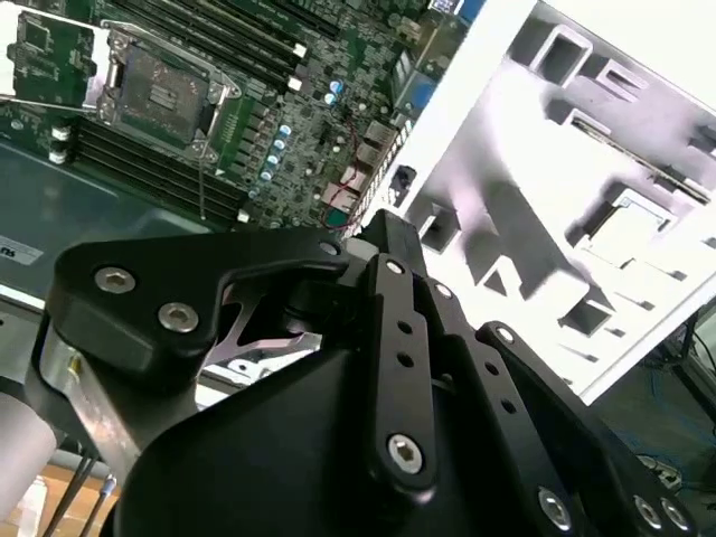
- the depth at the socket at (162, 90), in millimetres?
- 325 mm, roughly.
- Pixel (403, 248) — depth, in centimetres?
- 14.6 cm or so.
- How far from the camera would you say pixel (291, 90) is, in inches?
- Estimated at 12.7 in.
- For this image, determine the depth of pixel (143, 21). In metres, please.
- 0.302 m from the camera.
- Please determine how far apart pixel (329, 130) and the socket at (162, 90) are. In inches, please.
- approx 5.0 in
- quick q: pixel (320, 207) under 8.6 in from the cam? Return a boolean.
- False
